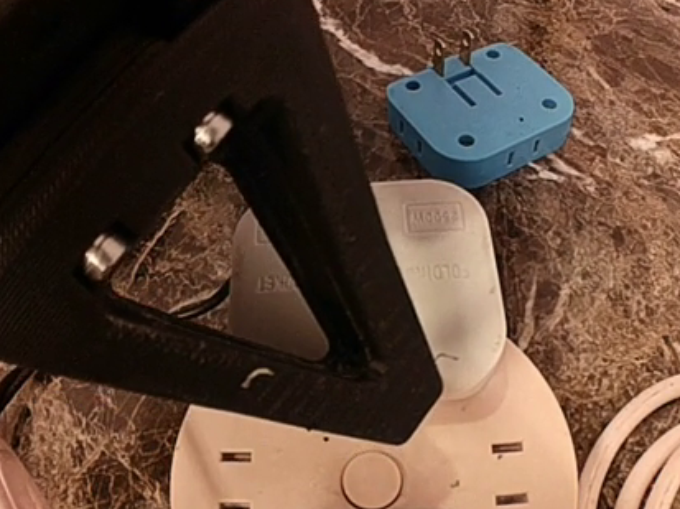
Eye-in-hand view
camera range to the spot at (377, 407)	4 in
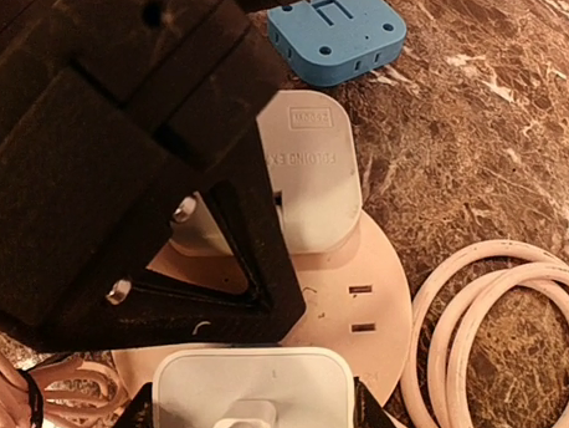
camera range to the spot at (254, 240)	4 in
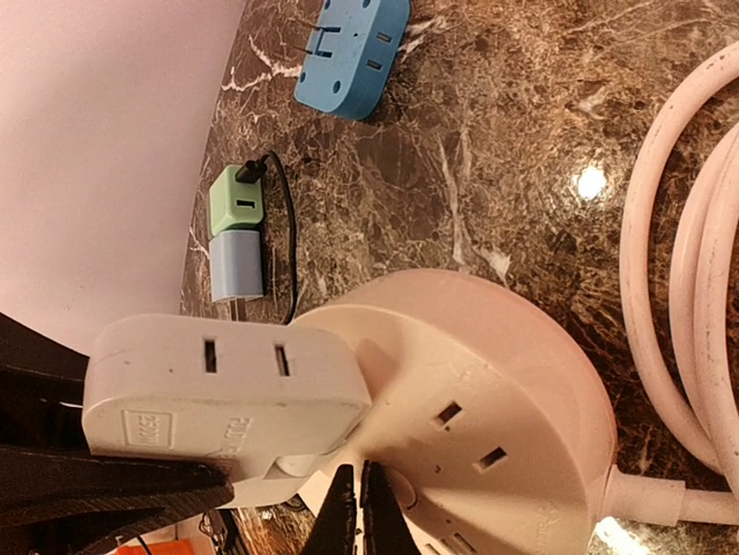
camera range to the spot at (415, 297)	3 in
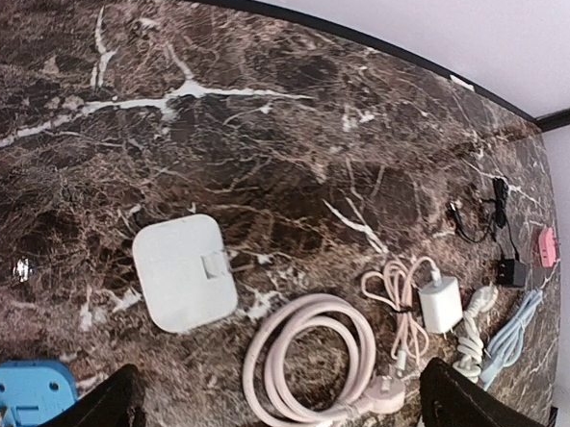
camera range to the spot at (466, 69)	16 in
